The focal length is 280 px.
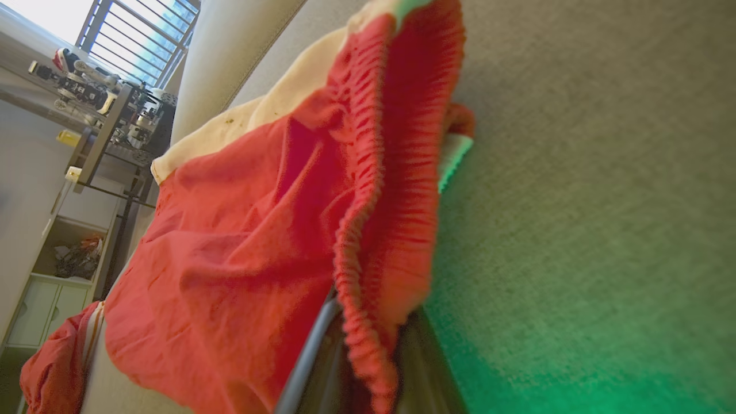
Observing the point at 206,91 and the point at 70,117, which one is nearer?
the point at 206,91

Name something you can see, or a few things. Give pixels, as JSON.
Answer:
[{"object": "flat red garment", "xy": [241, 241]}]

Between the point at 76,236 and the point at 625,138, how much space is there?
2980 millimetres

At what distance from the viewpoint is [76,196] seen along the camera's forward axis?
2.05 m

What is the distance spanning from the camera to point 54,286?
168.0cm

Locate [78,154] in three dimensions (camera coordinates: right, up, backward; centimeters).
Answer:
(-236.1, 61.4, -220.6)

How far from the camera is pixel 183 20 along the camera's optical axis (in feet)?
9.57

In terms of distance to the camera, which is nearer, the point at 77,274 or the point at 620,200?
the point at 620,200

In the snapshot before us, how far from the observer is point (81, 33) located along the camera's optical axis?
106.25 inches

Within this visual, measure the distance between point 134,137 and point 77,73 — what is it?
0.57m

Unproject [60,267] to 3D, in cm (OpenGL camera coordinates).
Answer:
(-224.2, -27.2, -196.0)

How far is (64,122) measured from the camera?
247.2 cm

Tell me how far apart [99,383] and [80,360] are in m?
0.08

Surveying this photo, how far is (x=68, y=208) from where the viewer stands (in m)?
1.96

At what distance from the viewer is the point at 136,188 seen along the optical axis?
2578 millimetres

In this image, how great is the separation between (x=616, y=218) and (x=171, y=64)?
4.32m

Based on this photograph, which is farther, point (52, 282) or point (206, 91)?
point (52, 282)

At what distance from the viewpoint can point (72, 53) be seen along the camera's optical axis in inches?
96.81
